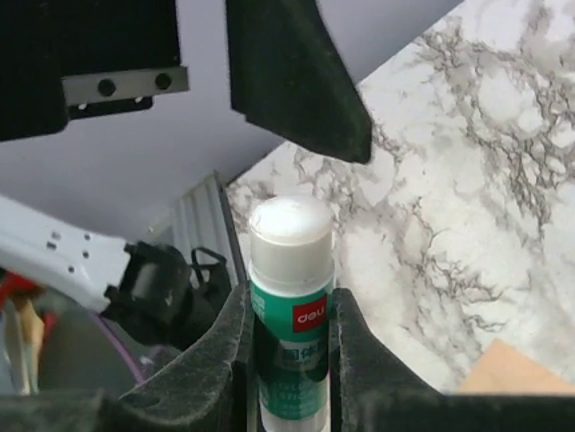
Question: How far does the surface at column 403, row 102 lie from the point of view of this shot?
Answer: 25.0 in

Question: Which is closer to the camera if you compare the surface at column 32, row 259 and the surface at column 216, row 298?
Answer: the surface at column 32, row 259

Question: Estimate the camera's range to the surface at column 423, row 48.
Answer: 26.5 in

Question: Which is nearer in depth, the surface at column 252, row 194 or the surface at column 164, row 407?
Answer: the surface at column 164, row 407

Question: How much distance separates the camera from the surface at column 40, row 170?
Answer: 29.7 in

Question: What is the Euclidean distance between the surface at column 32, row 259 and the surface at column 423, row 48?
Answer: 20.3 in

